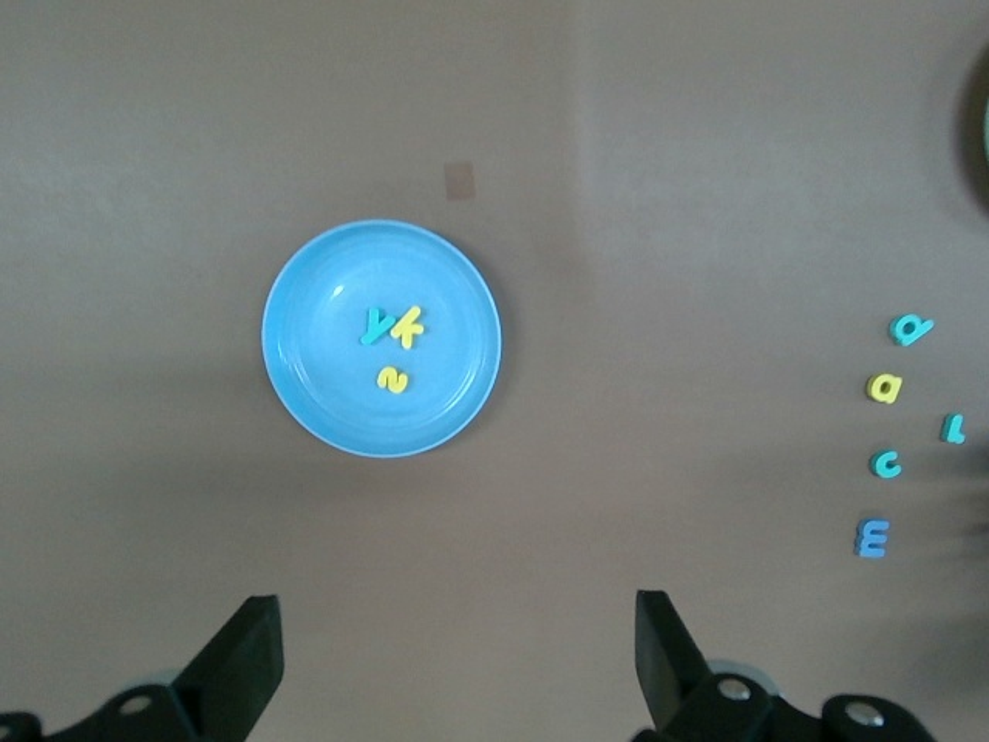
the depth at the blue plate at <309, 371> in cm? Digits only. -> 51.4
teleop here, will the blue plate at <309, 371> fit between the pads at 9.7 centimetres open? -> no
